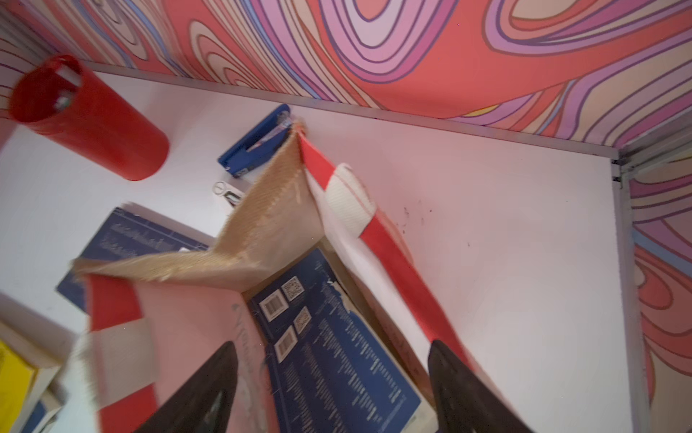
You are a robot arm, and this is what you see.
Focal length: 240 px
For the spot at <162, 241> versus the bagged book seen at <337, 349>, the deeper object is the spot at <162, 241>.
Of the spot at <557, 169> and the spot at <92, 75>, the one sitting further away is the spot at <557, 169>.
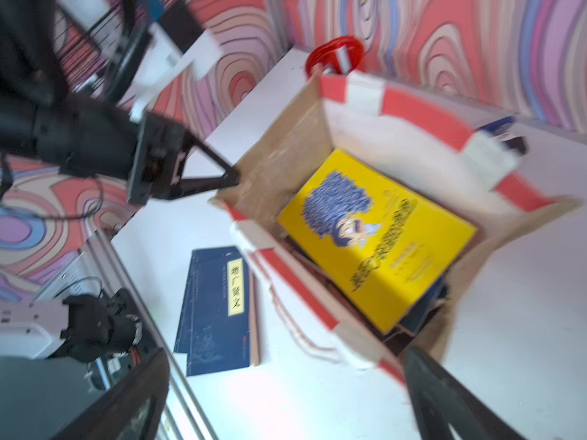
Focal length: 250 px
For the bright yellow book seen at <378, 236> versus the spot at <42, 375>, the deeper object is the spot at <42, 375>.
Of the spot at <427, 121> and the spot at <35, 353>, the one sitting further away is the spot at <35, 353>.
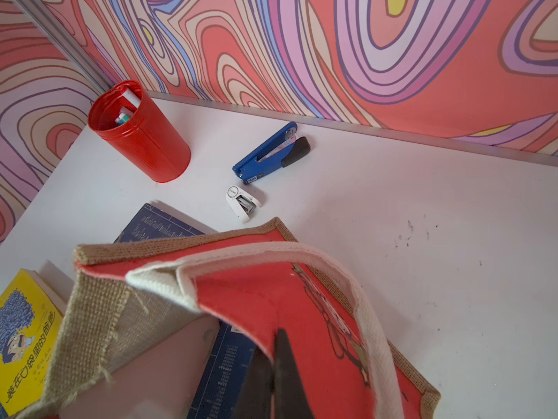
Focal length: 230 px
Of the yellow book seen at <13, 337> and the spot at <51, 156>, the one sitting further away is the spot at <51, 156>.
